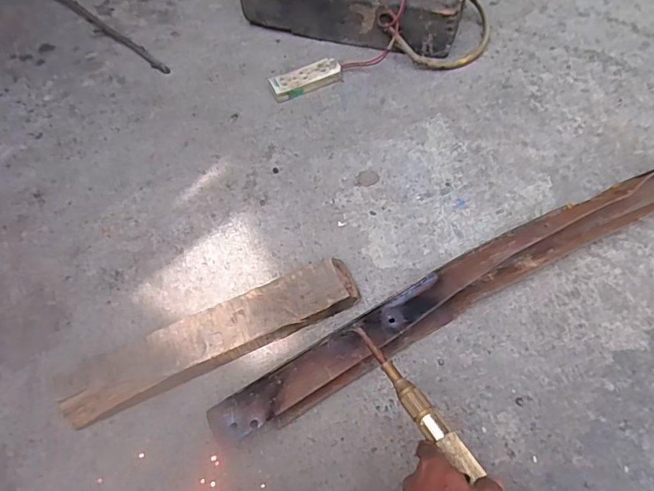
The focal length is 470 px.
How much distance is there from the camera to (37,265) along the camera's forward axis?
0.730 metres

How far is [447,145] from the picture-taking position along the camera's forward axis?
799mm

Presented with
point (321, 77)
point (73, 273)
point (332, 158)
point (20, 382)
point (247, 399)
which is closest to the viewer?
point (247, 399)

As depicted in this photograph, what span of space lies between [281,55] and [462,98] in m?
0.371

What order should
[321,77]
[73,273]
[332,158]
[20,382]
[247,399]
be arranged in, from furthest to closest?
[321,77] > [332,158] > [73,273] > [20,382] > [247,399]

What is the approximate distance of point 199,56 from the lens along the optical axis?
0.962 m

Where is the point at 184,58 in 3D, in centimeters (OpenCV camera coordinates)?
(-29.2, -38.2, 96.1)

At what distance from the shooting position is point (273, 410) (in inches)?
21.52

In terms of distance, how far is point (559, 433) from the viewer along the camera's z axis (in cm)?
55.9

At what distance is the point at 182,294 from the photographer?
0.689 m

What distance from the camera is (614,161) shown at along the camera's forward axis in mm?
760

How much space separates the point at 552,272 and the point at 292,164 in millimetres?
441

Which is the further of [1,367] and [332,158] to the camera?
[332,158]

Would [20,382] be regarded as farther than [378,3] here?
No

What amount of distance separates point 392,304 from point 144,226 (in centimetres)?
41.9

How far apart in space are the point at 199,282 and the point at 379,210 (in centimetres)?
29.6

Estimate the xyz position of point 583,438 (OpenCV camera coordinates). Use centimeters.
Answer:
(30.3, 22.7, 55.4)

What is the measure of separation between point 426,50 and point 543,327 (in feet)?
1.838

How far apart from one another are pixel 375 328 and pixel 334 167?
12.37 inches

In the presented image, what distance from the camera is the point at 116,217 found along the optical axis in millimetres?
768

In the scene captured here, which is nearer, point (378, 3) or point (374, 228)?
point (374, 228)

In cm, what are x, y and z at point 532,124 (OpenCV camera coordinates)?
(35.5, -21.0, 81.3)

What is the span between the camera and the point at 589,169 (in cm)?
75.9
